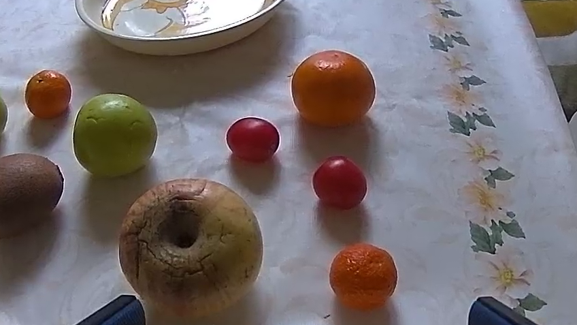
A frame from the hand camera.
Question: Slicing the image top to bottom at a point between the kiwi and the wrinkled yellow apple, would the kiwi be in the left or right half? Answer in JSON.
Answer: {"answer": "left"}

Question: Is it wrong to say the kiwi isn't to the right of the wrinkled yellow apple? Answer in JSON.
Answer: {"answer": "no"}

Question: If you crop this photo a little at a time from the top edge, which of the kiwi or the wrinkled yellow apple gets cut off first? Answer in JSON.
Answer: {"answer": "the kiwi"}

